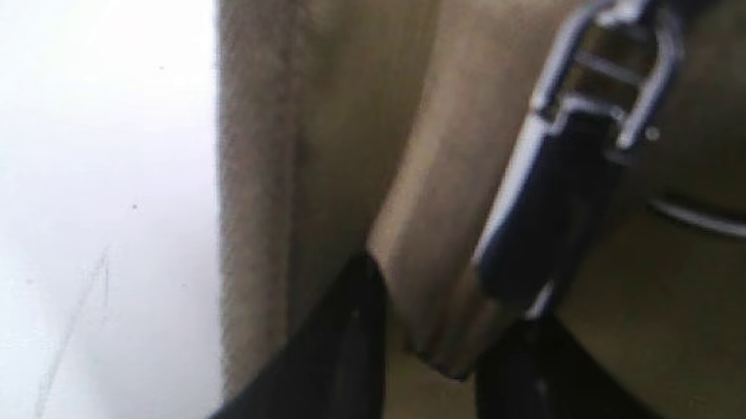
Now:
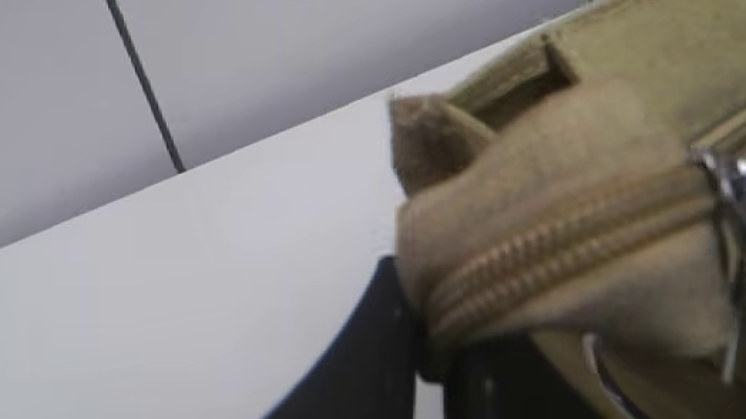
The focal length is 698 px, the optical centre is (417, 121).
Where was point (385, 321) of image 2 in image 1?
on the gripper
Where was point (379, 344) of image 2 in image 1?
on the gripper
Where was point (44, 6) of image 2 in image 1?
out of view
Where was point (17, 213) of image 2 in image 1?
out of view
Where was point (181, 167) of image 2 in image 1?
out of view
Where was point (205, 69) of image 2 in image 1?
out of view
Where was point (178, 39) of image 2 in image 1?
out of view
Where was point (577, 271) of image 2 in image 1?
moved
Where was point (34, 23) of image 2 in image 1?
out of view
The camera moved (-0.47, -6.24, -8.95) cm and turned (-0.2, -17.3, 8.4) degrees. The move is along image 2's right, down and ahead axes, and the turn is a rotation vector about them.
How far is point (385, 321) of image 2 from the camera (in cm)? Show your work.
In image 1: it moves with the camera, so can't triangulate
Depth by eye ≈ 9.4 cm
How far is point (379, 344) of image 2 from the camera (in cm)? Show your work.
In image 1: it moves with the camera, so can't triangulate
Depth by eye ≈ 8.8 cm
